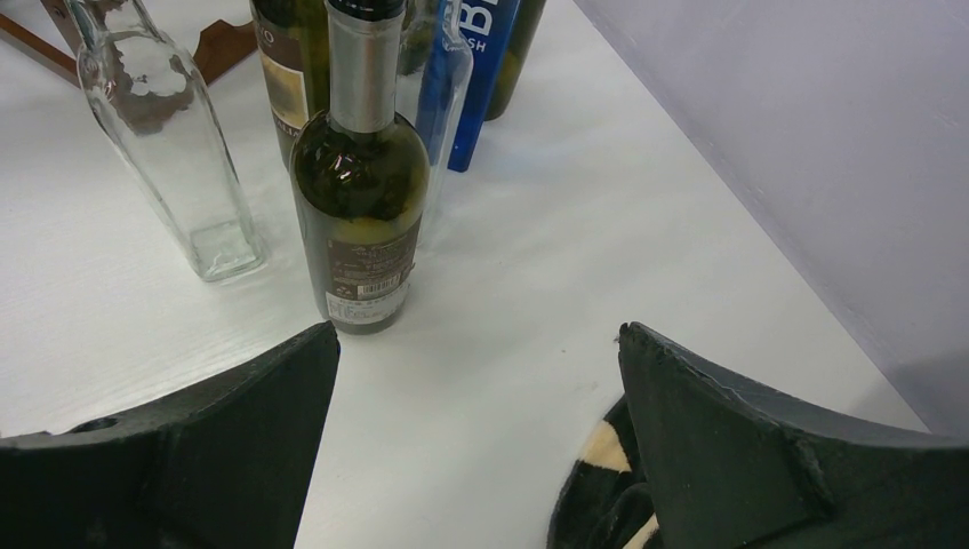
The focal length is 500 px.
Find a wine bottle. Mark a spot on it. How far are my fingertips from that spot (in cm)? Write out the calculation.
Where the fingertips would meet: pixel (476, 332), depth ≈ 15.0 cm
Wine bottle: pixel (358, 166), depth ≈ 23.7 cm
Forward = object depth − fingertip depth = 23.7 − 15.0 = 8.7 cm
Right of the fingertips ≈ -5.8 cm
Down from the fingertips ≈ -6.9 cm
Distance = √(forward² + right² + down²) = √(8.7² + (-5.8)² + (-6.9)²) = 12.5 cm
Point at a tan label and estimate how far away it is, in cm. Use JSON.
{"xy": [280, 56], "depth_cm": 32.5}
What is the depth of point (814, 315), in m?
0.53
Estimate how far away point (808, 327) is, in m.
0.52
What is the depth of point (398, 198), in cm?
25.4
